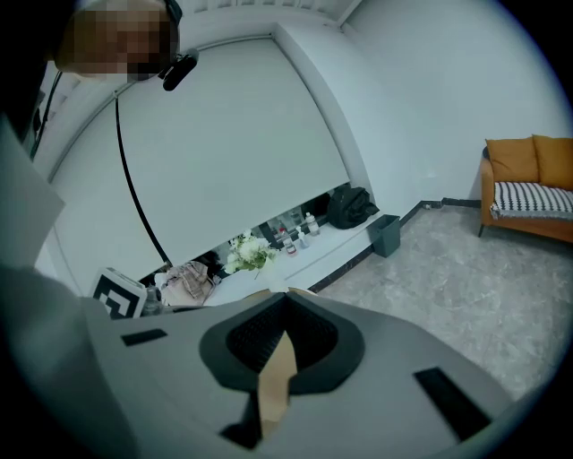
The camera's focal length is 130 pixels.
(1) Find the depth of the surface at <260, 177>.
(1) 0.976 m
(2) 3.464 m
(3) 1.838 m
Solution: 1
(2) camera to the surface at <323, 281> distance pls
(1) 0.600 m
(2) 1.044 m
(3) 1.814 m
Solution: 2
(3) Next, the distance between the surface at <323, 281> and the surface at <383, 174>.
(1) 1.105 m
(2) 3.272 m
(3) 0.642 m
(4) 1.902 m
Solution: 1
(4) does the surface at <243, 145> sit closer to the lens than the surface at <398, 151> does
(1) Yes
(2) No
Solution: 1
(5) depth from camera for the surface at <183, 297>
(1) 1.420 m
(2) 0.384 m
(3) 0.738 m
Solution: 3
